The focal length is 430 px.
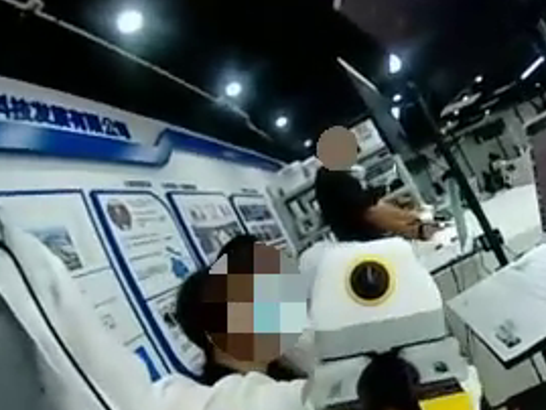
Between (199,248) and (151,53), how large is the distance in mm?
1408

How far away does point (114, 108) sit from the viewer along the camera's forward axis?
280.6 cm

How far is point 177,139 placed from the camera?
326.9cm

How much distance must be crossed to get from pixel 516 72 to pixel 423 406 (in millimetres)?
4903

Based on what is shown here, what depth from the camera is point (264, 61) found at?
3.629 metres

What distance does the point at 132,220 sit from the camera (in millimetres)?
2251

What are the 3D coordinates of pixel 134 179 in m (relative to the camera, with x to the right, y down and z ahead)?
(-0.836, -0.180, 2.487)

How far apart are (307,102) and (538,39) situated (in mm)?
4143

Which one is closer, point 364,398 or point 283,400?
point 364,398

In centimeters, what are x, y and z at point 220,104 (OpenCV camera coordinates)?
(-50.6, -89.8, 377.0)

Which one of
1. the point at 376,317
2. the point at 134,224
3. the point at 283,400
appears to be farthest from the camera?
the point at 134,224

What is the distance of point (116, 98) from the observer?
113.31 inches

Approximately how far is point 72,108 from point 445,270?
2.250 meters

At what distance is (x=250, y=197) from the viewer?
12.895 feet

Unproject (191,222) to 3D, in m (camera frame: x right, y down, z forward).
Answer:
(-0.533, 0.094, 2.775)

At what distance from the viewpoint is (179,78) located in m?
3.218

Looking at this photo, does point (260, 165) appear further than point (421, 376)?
Yes

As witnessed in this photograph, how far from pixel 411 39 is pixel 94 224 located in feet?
5.573

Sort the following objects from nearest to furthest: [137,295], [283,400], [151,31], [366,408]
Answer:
[366,408] → [283,400] → [137,295] → [151,31]

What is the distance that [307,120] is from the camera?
4951 mm

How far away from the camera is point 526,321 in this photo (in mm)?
456

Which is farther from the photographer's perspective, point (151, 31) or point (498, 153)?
point (498, 153)

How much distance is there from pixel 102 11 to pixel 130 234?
135.2 cm
